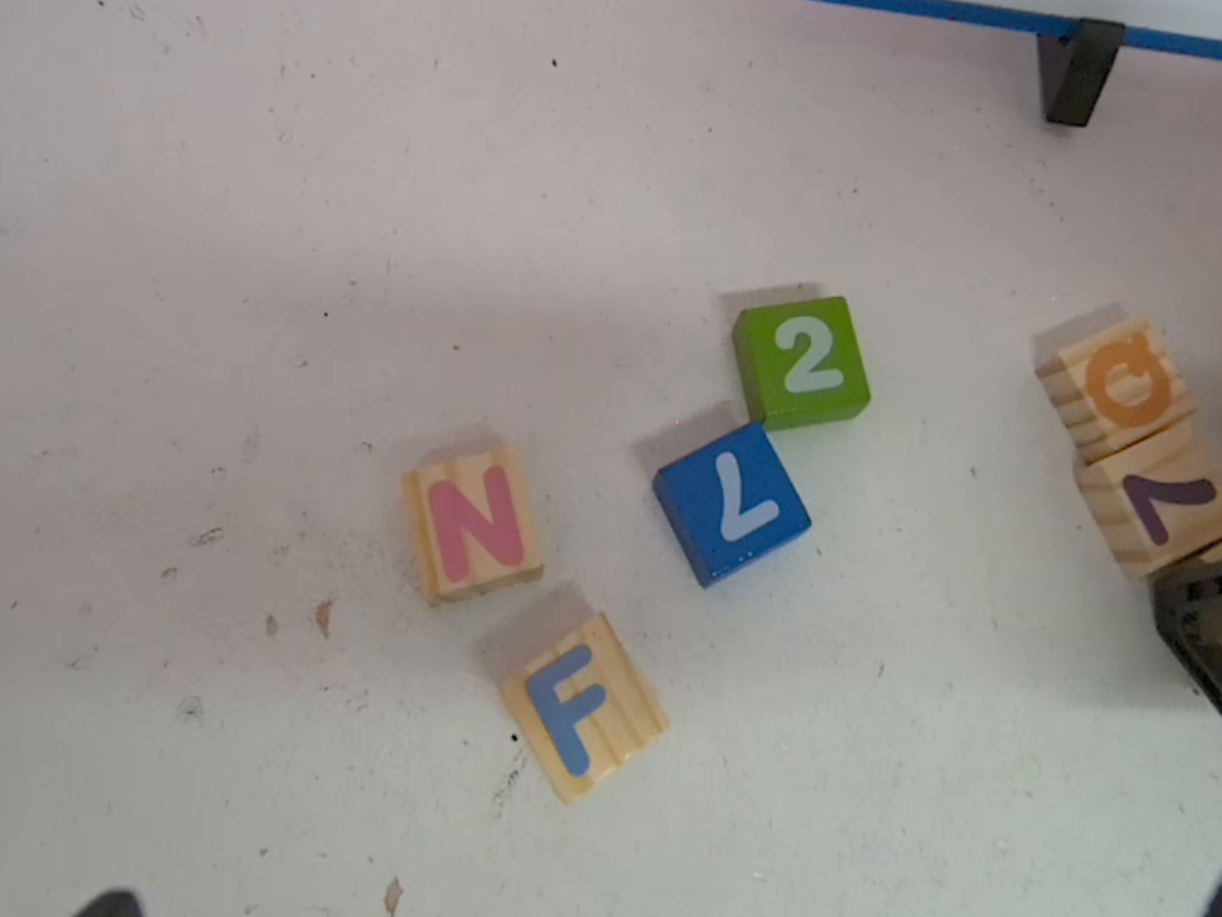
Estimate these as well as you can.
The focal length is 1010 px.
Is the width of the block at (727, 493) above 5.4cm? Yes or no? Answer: No.
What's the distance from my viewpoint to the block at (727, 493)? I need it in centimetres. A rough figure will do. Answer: About 25cm.
